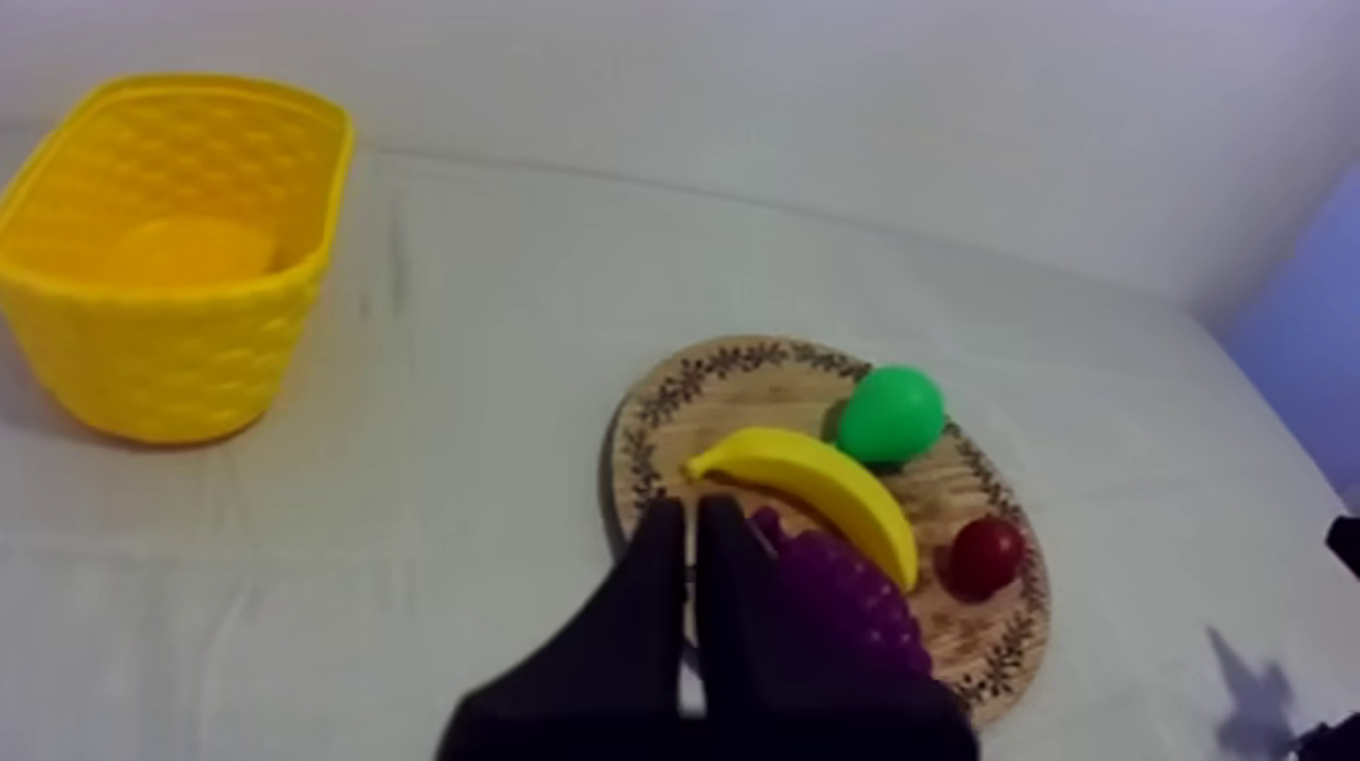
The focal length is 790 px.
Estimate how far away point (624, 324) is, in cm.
59.0
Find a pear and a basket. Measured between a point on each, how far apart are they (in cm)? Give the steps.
Pear: pixel (893, 411), depth ≈ 53.0 cm
Basket: pixel (171, 254), depth ≈ 44.6 cm
Offset in the image plane ≈ 50.6 cm
Depth offset = 53.0 - 44.6 = 8.4 cm
Total distance = √(offset in the image plane² + depth offset²) = √(50.6² + 8.4²) = 51.3 cm
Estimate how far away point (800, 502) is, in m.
0.497
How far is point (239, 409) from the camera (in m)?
0.378
